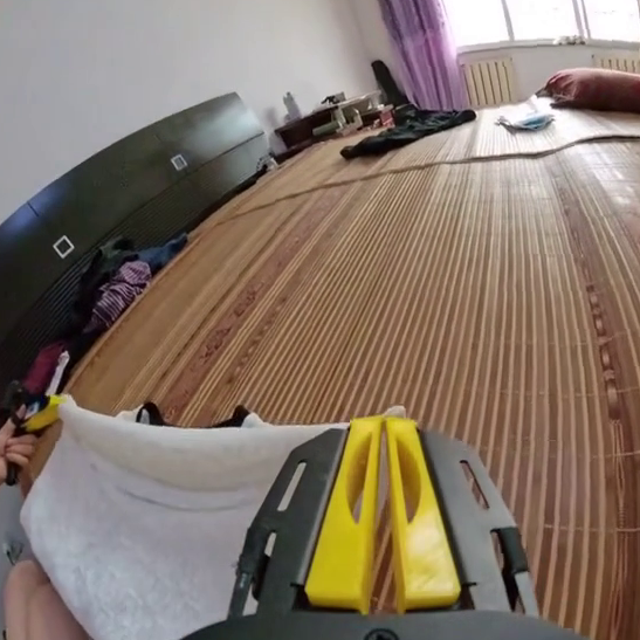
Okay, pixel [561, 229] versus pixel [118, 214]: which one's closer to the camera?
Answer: pixel [561, 229]
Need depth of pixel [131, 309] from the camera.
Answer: 1.060 metres
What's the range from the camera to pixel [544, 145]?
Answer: 0.698 metres
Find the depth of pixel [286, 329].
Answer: 0.517 metres
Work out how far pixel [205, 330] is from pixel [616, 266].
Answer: 0.692 metres
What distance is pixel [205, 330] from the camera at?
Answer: 0.655 metres
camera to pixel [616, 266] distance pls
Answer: 0.295 metres
